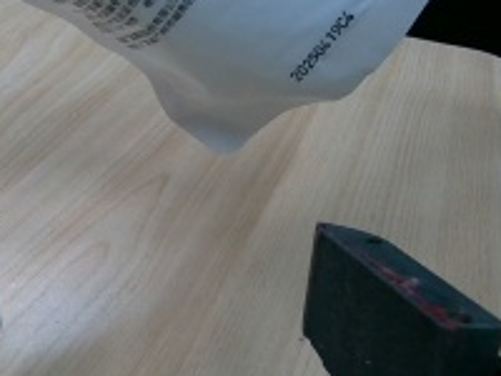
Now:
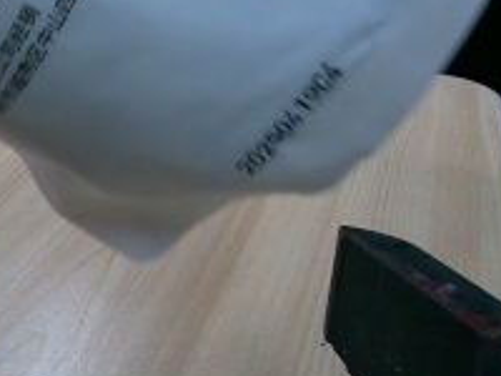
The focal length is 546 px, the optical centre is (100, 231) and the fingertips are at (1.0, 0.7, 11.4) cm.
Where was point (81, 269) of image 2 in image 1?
[135, 195]
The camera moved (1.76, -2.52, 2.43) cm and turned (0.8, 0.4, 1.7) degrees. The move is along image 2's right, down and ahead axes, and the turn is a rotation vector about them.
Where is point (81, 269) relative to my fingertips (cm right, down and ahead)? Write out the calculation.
Same point in image 1: (135, 195)
Lens distortion: small
Corrected for the turn = (135, 195) rotated by (-0.8, -0.4, -1.7) degrees = (130, 202)
Shift in y = 202 - 269 = -67 px
Pixels from centre = 202 - 231 = -29 px
Depth = (focal length * move down - pixels from centre * move ahead) / shift = (546 * (-2.52) - (-29) * 2.43) / (-67) = (-1375.92 - (-70.47)) / (-67) = -1305.45 / (-67) = 19.5 cm
Right of the camera = (x - centre x) * depth / focal length = (81 - 100) * 19.5 / 546 = -0.7 cm
Down from the camera = (y - centre y) * depth / focal length = (269 - 231) * 19.5 / 546 = 1.4 cm
From the fingertips = (right, down, depth) - fingertips = (-0.7, 1.4, 19.5) - (1.0, 0.7, 11.4) = (-1.7, 0.7, 8.1) cm
Between the fingers? no
